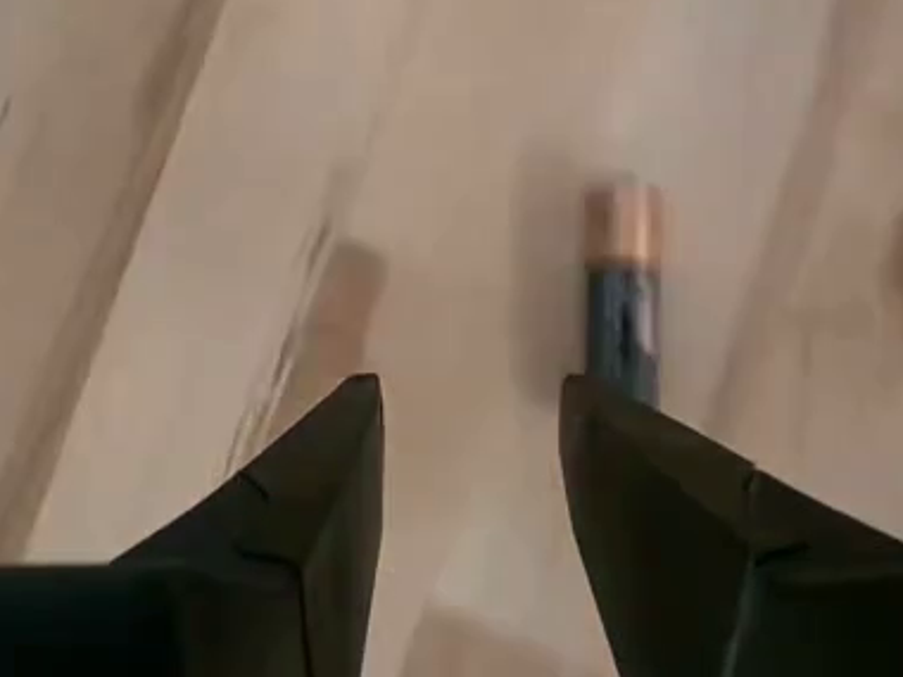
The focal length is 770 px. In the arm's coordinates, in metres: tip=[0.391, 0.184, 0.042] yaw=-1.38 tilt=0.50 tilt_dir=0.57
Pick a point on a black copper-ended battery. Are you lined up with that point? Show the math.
Black copper-ended battery: at (623, 203)
Going straight down, the gripper lands at: (510, 390)
Error right in the image ≈ 0.023 m
Error up in the image ≈ 0.037 m
Image right, in the arm's axes = (cos(yaw), sin(yaw)) = (cos(-1.38), sin(-1.38)) = (0.190, -0.982)
Image up, in the arm's axes = (-sin(yaw), cos(yaw)) = (0.982, 0.190)
Move = error right × image right + error up × image up = 0.023 × (0.190, -0.982) + 0.037 × (0.982, 0.190) = (0.041, -0.016) m
Goal = tip + move = (0.391, 0.184) + (0.041, -0.016) = (0.432, 0.168) m
Distance to move = √(0.041² + (-0.016)²) = 0.044 m
Lined up (within 0.02 m)? 0.044 ≥ 0.02, so no
